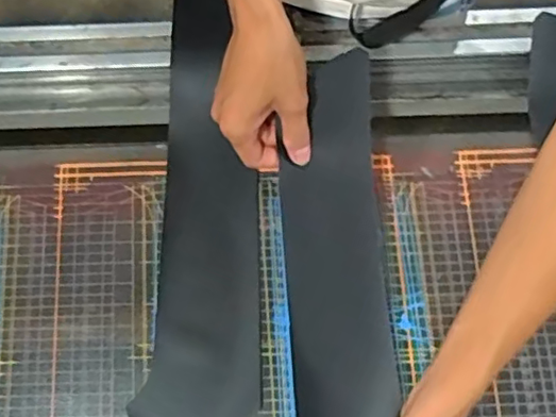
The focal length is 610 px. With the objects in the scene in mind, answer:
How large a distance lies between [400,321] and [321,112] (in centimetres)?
20.1

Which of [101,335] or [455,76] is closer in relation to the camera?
[101,335]

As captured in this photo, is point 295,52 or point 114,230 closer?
point 295,52

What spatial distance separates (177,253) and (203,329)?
0.07 metres

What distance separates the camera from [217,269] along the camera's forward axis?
55.7cm

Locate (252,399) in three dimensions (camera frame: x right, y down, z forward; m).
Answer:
(-0.023, 0.167, 0.529)

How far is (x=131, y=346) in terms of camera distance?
0.53m

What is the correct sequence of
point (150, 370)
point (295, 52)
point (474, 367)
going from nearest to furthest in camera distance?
point (474, 367) → point (295, 52) → point (150, 370)

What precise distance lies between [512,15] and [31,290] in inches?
21.24

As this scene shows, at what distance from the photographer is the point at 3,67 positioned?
584 mm

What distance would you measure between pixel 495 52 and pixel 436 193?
0.15 m

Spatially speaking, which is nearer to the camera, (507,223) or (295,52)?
(507,223)

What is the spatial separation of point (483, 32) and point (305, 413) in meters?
0.41

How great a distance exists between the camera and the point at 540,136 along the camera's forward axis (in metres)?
0.63

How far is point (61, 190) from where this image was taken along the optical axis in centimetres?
56.4

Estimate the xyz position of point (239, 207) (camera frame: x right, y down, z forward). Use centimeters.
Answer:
(-3.7, 0.0, 57.7)

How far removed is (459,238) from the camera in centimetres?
59.5

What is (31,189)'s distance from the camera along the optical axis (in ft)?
1.84

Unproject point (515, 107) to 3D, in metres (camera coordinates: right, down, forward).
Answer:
(0.237, -0.101, 0.656)

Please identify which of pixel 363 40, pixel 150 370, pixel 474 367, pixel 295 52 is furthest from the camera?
pixel 363 40

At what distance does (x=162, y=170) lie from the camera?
22.85 inches

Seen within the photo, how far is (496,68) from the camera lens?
641 millimetres

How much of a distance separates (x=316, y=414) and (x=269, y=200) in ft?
0.65
